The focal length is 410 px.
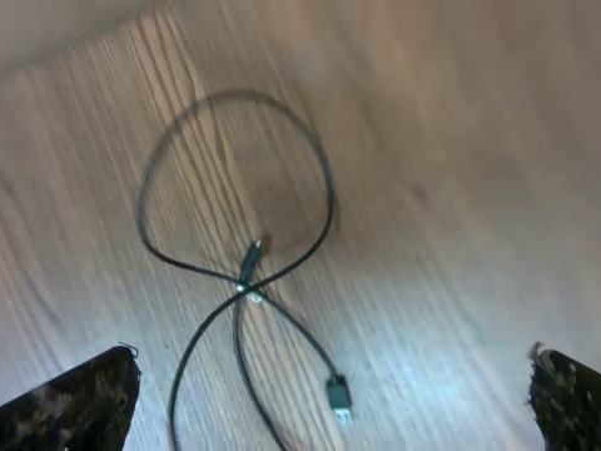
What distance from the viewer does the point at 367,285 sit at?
301mm

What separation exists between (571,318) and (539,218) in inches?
3.08

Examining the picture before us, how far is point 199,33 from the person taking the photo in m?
0.329

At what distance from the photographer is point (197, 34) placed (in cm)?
32.9

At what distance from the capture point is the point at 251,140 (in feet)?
1.045

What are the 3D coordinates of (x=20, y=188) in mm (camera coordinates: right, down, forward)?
(-216, -29, 333)

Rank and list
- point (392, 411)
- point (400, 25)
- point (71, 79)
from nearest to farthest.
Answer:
point (392, 411)
point (400, 25)
point (71, 79)

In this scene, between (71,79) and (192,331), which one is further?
(71,79)

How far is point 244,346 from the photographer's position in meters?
0.307

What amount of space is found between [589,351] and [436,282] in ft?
0.407

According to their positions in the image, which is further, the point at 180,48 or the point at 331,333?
the point at 180,48

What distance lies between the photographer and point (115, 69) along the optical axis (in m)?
0.334

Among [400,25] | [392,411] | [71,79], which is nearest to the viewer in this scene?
[392,411]

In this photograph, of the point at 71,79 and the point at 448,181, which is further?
the point at 71,79

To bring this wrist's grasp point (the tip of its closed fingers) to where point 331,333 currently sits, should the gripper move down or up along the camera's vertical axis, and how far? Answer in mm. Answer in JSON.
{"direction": "down", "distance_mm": 47}

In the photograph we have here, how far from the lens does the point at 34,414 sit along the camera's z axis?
0.223ft

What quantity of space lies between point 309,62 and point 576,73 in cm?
20.9

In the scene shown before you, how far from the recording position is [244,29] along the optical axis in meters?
0.326

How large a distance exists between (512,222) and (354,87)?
0.159m

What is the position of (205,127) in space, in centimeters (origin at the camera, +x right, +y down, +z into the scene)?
(-7.2, -7.6, 32.3)

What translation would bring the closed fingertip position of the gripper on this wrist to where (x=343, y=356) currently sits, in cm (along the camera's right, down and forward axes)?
(2.5, 6.3, 20.4)

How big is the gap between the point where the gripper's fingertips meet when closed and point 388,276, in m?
0.214

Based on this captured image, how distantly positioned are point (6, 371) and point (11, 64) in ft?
0.781

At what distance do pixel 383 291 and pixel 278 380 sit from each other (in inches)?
4.01

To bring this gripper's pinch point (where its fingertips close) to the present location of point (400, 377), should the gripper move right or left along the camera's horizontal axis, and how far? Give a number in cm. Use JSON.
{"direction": "right", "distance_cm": 6.6}

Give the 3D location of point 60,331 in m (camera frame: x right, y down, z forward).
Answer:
(-0.180, 0.080, 0.322)

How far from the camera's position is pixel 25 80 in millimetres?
340
